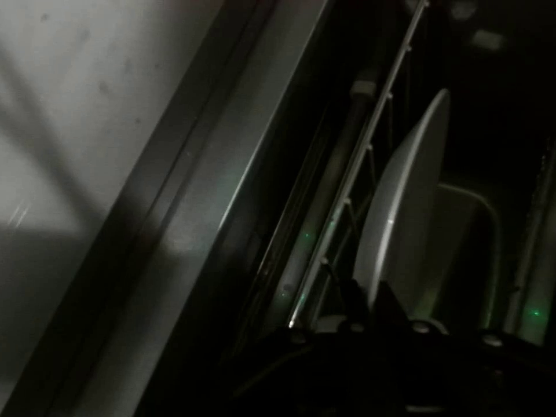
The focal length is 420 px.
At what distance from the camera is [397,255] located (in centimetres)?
16.8

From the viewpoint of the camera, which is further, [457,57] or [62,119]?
[457,57]

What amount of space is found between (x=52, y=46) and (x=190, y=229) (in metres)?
0.071

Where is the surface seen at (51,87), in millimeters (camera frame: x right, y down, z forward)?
(-70, -38, 130)

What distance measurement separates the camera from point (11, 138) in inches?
4.84

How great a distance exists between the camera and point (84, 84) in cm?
14.2

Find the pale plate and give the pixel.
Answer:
(413, 208)

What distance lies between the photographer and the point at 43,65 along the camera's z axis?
0.125 metres

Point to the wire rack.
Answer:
[388, 95]

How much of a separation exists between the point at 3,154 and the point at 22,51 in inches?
1.17

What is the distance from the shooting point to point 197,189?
0.501 ft

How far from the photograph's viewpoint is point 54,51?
0.127 meters

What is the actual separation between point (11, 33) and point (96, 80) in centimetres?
3.3

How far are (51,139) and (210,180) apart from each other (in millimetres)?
53

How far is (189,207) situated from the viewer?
151 millimetres

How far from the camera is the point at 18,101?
12.2cm

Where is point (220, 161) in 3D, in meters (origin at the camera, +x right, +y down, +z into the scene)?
(-0.021, -0.017, 0.155)

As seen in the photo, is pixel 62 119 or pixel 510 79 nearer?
pixel 62 119
